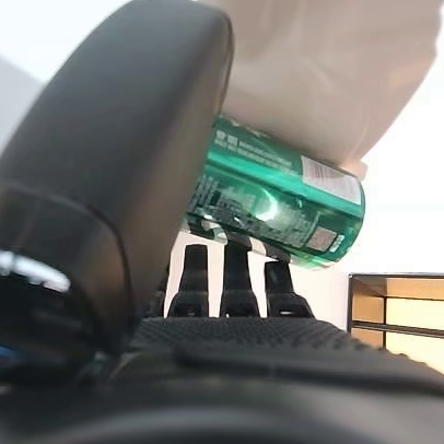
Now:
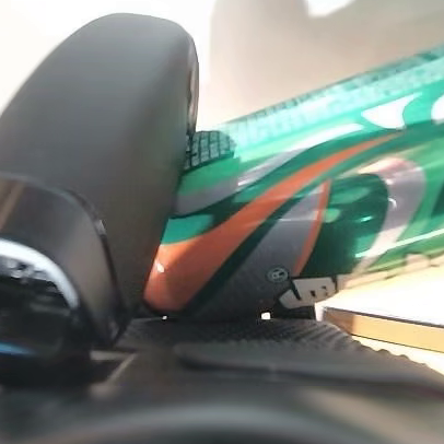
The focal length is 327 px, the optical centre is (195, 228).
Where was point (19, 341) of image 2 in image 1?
on the gripper
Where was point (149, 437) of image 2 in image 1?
on the gripper
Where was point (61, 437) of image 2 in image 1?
on the gripper
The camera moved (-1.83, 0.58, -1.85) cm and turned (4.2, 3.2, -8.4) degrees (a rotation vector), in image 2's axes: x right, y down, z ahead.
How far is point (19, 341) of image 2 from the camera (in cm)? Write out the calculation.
In image 1: it moves with the camera, so can't triangulate
Depth by eye ≈ 4.9 cm
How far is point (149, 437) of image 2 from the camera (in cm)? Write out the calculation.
In image 1: it moves with the camera, so can't triangulate
Depth by eye ≈ 4.4 cm
